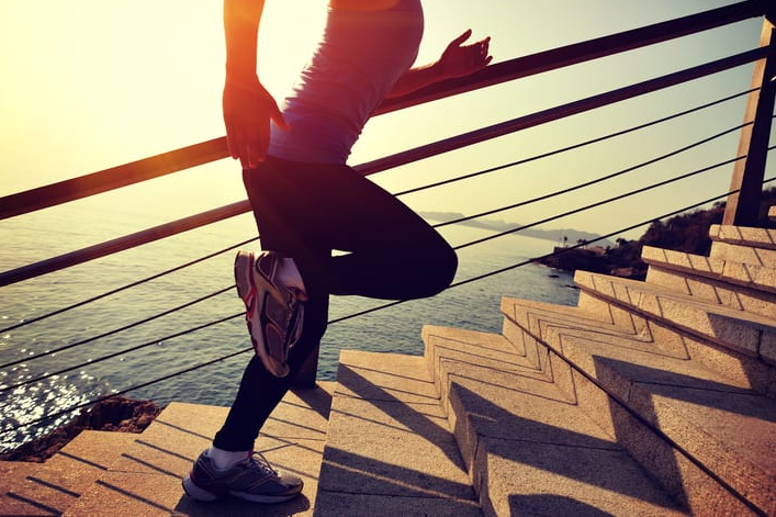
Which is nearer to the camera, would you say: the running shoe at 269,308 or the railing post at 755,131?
The running shoe
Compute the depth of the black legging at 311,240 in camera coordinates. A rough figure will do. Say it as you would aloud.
One hundred six centimetres
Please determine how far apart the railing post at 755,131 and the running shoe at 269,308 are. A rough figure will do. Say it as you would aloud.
Two hundred one centimetres
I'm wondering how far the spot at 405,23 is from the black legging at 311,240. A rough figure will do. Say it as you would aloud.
Fifty centimetres
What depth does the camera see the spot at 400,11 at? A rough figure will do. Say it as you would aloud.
One hundred six centimetres
